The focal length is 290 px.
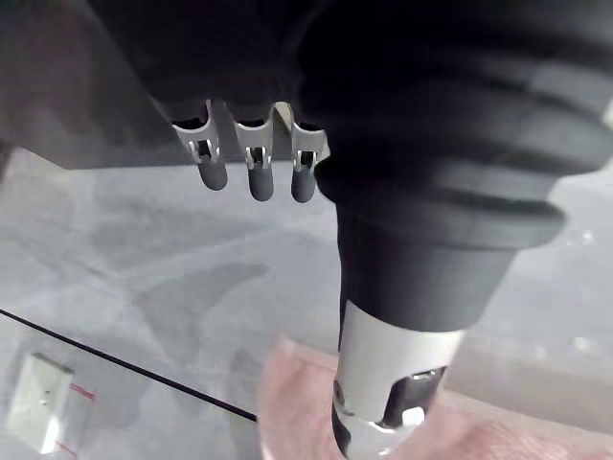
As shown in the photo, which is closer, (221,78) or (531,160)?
(531,160)

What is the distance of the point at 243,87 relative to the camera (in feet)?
0.249

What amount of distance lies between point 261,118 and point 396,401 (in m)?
0.102

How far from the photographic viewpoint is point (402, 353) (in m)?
0.063

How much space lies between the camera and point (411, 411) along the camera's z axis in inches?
2.84

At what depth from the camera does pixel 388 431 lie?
3.07 inches

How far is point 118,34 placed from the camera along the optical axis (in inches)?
2.45

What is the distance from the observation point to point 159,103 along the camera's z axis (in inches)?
3.23

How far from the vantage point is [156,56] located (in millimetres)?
68

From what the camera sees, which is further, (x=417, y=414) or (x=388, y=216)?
(x=417, y=414)

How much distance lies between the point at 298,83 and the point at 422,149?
0.103 ft

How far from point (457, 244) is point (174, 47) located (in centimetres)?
7.3

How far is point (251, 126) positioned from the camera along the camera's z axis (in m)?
0.120

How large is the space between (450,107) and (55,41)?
0.606 feet

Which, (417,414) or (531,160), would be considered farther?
(417,414)

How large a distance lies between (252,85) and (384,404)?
88 mm

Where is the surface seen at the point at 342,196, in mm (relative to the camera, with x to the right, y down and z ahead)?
(6, -8, 57)

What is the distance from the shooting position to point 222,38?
0.061 metres

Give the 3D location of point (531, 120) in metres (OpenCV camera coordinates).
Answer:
(0.031, -0.017, 0.041)

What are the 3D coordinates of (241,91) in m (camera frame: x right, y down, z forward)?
(-0.019, -0.039, 0.078)
